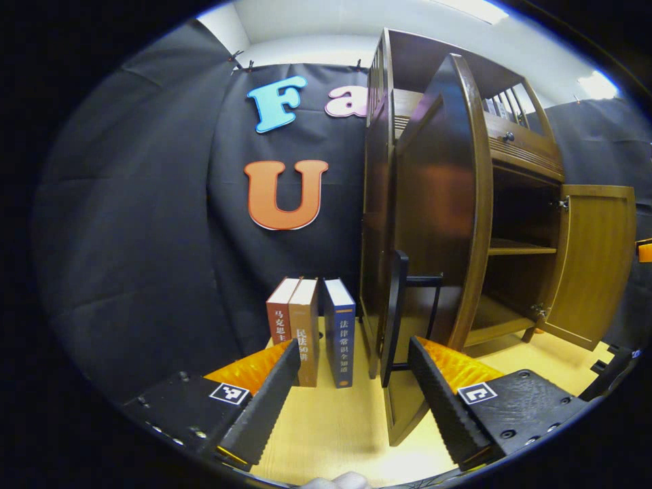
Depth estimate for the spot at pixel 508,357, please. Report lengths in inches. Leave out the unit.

14.7

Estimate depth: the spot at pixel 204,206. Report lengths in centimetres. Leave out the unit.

68.7

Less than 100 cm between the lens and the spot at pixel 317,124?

yes

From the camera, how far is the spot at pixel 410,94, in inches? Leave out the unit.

11.9

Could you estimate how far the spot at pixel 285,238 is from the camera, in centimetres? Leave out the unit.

79.6

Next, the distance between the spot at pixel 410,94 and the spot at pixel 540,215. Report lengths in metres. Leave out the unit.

0.549

